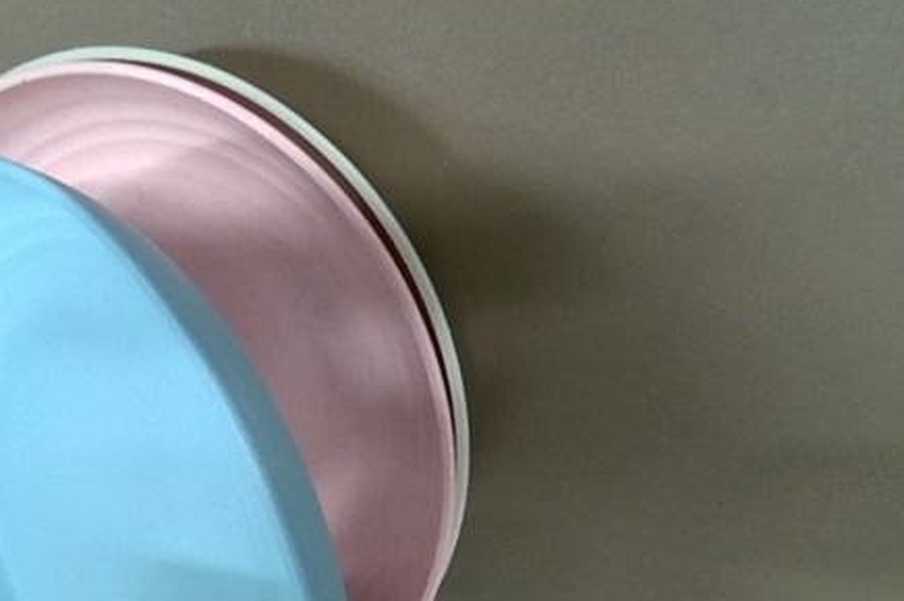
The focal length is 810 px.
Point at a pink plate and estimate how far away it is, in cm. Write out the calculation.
Location: (235, 193)
Opposite edges: (14, 73), (462, 496)
Apparent span = sqrt((462 - 14)^2 + (496 - 73)^2) = 616 px
Physical span: about 16.8 cm
Distance from the camera = focal length * physical span / apparent span = 810 * 16.8 / 616 = 22.1 cm
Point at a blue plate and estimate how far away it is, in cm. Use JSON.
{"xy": [100, 546], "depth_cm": 21.8}
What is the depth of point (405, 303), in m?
0.21
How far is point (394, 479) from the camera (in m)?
0.22
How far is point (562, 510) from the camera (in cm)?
23.1
